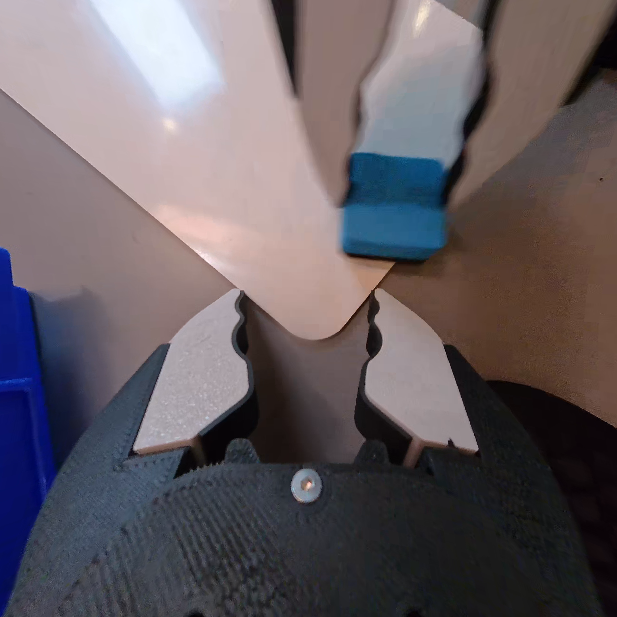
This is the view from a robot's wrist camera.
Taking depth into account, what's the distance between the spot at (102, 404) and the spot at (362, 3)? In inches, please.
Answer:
7.6 in
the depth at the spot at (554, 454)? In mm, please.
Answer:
117 mm
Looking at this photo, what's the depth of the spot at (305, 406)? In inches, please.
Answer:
5.4 in
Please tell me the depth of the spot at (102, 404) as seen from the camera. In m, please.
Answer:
0.136 m
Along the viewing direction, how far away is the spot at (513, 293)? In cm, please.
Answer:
14.6 cm
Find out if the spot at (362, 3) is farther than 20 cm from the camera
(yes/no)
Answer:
no
